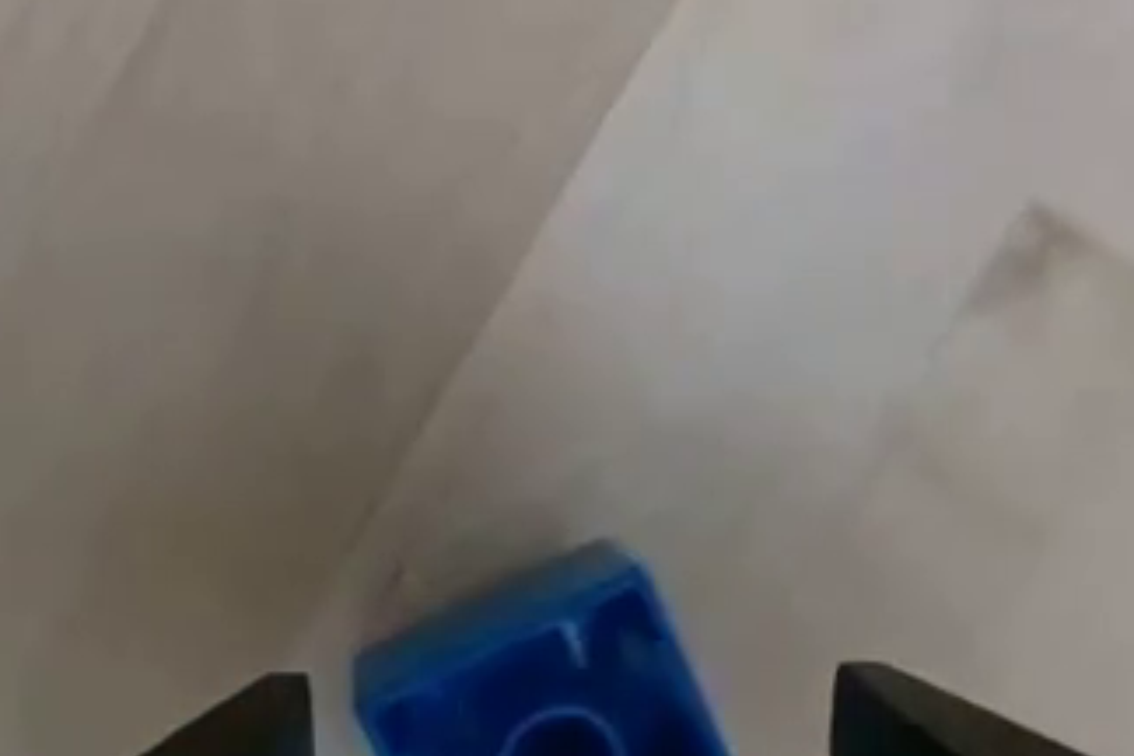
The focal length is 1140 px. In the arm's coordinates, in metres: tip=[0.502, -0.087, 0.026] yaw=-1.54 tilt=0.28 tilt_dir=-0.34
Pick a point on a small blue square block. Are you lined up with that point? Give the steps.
Small blue square block: at (540, 729)
Going straight down, the gripper lands at: (555, 706)
Offset right in the picture ≈ -0.002 m
Offset up in the picture ≈ -0.002 m
Picture right, in the arm's axes = (cos(yaw), sin(yaw)) = (cos(-1.54), sin(-1.54)) = (0.031, -1.000)
Picture up, in the arm's axes = (-sin(yaw), cos(yaw)) = (1.000, 0.031)
Move = offset right × picture right + offset up × picture up = -0.002 × (0.031, -1.000) + (-0.002) × (1.000, 0.031) = (-0.002, 0.002) m
Goal = tip + move = (0.502, -0.087) + (-0.002, 0.002) = (0.500, -0.085) m
Distance to move = √((-0.002)² + 0.002²) = 0.003 m
Lined up (within 0.02 m)? 0.003 < 0.02, so yes
